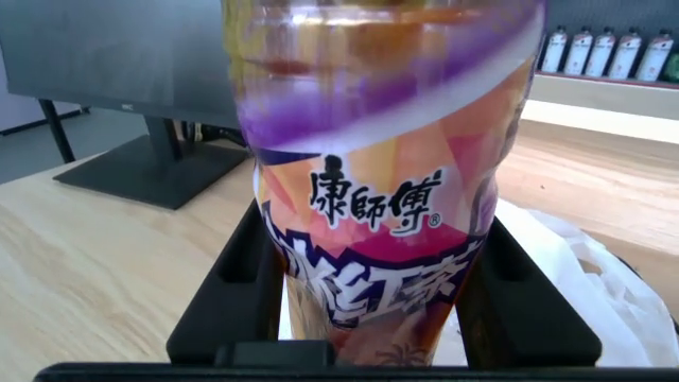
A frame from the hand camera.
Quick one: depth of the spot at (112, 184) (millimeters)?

~510 mm.

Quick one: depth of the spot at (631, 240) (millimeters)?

~417 mm.

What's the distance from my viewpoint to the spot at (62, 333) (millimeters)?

~308 mm.

